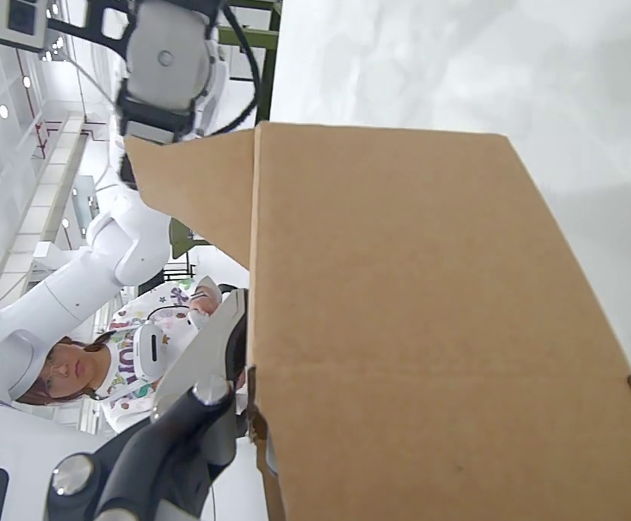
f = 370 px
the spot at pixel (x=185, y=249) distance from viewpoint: 118.6 cm
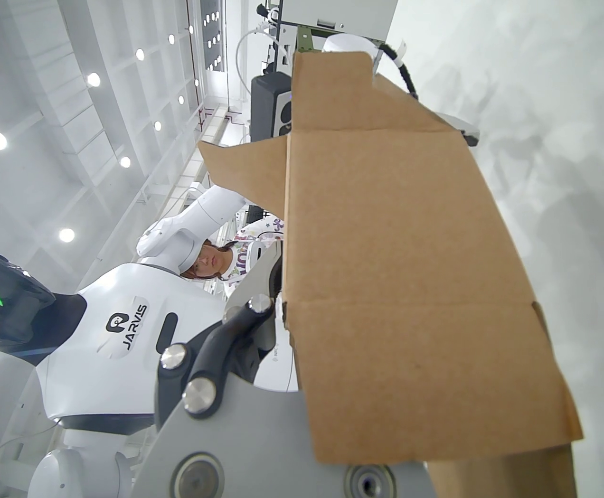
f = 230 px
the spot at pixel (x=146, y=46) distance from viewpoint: 395.8 cm
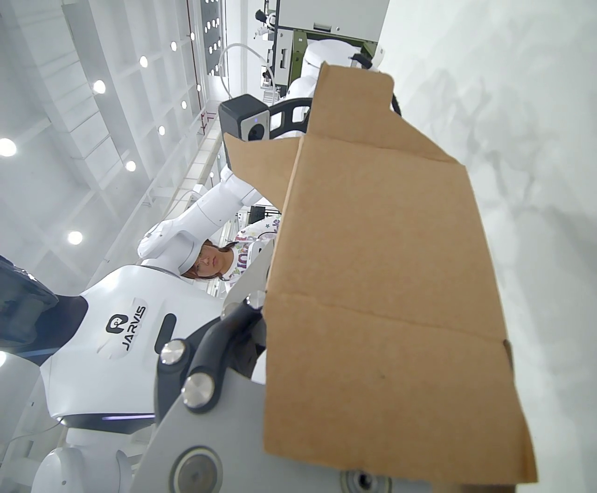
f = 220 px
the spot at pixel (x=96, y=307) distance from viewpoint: 36.6 cm
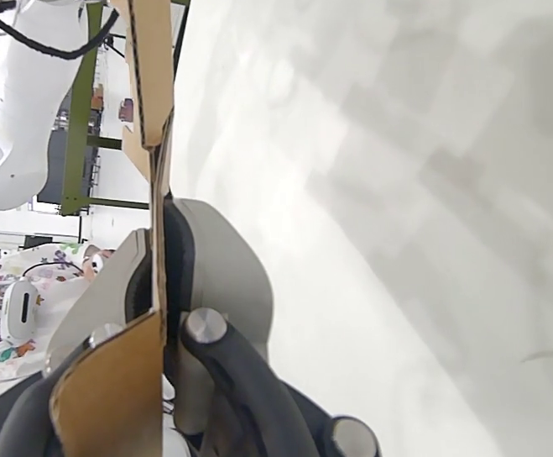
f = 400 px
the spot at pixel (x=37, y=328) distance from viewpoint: 85.5 cm
